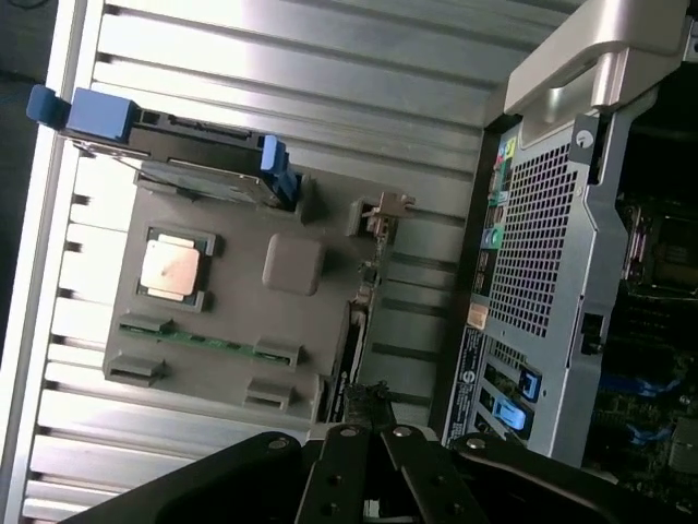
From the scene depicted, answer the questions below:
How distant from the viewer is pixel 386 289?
0.37 meters

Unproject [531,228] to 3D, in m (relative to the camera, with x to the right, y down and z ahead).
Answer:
(0.117, -0.024, 0.272)

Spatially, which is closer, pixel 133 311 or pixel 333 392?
pixel 333 392

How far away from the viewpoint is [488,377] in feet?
1.13

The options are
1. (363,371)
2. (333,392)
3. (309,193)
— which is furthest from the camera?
(363,371)

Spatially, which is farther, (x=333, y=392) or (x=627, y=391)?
(x=627, y=391)

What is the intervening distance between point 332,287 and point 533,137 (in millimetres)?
191

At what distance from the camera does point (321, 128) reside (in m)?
0.36

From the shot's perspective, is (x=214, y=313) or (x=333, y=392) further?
(x=214, y=313)

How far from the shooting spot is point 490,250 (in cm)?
33.3

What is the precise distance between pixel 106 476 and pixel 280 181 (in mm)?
312

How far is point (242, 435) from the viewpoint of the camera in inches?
14.58

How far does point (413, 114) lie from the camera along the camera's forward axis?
36.7 cm

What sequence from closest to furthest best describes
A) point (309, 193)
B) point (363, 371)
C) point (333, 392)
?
point (333, 392) < point (309, 193) < point (363, 371)

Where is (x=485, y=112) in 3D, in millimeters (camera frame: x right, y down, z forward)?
(117, -131, 363)

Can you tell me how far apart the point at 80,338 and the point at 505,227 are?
0.36 m

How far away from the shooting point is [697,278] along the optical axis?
1.172 feet

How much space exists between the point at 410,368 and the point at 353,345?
0.343ft

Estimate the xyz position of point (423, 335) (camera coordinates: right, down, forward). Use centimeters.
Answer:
(6.6, 5.9, 37.3)

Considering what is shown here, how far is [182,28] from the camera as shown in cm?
35.8

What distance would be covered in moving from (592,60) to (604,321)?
0.434 feet

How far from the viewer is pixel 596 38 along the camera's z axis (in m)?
0.21

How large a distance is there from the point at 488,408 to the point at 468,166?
20.1cm
